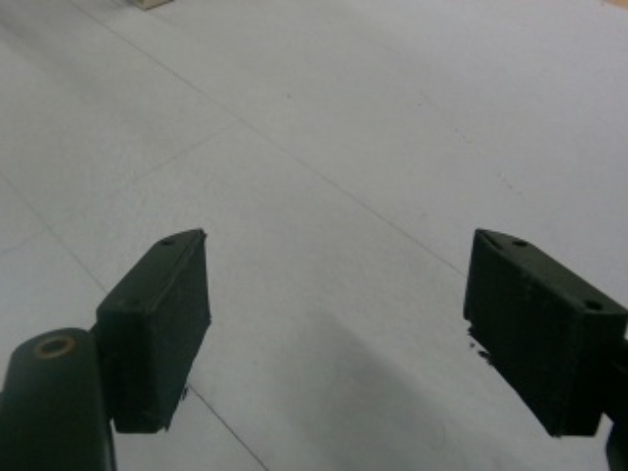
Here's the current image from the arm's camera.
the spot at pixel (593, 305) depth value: 0.07 m
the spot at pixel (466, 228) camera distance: 0.18 m
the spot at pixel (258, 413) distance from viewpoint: 0.12 m
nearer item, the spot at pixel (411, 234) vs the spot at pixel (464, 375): The spot at pixel (464, 375)
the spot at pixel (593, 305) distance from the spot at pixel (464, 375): 0.08 m
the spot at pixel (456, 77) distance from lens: 0.24 m
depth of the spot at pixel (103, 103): 0.20 m
